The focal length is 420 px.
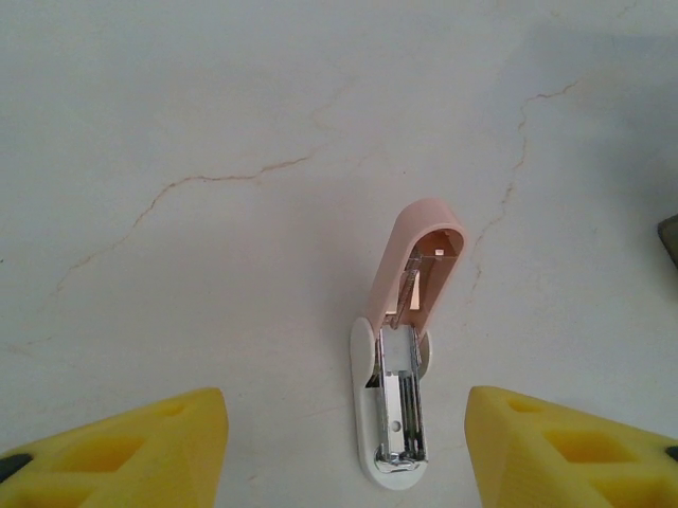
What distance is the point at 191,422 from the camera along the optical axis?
2.96 inches

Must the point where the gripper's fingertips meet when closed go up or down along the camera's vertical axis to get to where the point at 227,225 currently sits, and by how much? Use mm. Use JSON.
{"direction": "up", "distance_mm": 47}

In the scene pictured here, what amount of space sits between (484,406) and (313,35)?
0.245 metres

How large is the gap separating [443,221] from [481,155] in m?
0.142

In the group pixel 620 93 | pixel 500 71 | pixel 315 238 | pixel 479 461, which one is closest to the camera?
pixel 479 461

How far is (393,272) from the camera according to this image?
0.149 m

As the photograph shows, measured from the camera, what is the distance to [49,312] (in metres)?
0.157

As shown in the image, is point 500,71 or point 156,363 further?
point 500,71

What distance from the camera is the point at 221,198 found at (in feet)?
0.642

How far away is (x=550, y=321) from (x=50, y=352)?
0.228 m

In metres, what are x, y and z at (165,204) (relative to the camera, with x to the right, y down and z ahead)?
(-0.078, -0.022, 0.187)

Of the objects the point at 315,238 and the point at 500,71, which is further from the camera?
the point at 500,71

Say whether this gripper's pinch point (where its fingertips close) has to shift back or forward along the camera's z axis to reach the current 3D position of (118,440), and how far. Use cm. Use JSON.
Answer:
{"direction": "back", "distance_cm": 2.2}

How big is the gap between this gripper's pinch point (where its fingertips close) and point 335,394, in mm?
84

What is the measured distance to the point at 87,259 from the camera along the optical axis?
169 millimetres

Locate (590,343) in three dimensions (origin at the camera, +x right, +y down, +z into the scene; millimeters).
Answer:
(133, 48, 219)

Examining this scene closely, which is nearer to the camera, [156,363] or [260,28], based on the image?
[156,363]

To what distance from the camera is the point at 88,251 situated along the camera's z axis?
0.170 m

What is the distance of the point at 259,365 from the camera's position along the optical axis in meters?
0.170

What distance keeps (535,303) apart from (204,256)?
6.66 inches

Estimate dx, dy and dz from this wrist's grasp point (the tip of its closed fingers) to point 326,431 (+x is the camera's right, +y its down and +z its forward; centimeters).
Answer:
(-0.7, 3.7, 7.3)

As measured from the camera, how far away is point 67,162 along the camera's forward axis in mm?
183

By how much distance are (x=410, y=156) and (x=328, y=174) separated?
0.052m

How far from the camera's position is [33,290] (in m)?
0.159

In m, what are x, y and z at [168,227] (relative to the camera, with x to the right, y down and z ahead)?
(-0.075, -0.012, 0.183)

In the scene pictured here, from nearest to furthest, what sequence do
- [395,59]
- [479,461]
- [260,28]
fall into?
[479,461] → [260,28] → [395,59]

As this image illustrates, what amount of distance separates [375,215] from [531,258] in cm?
9.3
